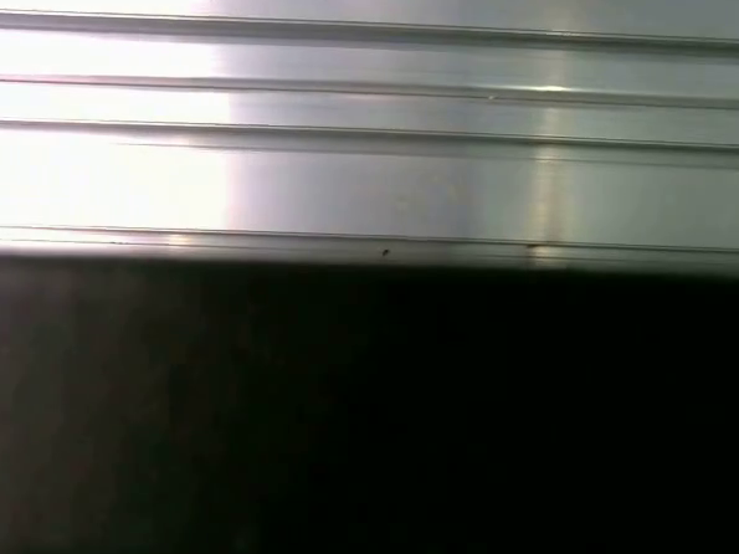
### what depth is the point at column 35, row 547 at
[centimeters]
I'd estimate 17.0 cm.

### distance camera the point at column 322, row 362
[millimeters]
It's roughly 174 mm from the lens.

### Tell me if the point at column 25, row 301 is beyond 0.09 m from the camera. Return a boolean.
true

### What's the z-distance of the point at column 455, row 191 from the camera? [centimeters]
I'd say 18.6 cm.

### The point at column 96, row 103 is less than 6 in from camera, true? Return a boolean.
false

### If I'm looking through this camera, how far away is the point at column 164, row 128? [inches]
Depth: 7.3 in.

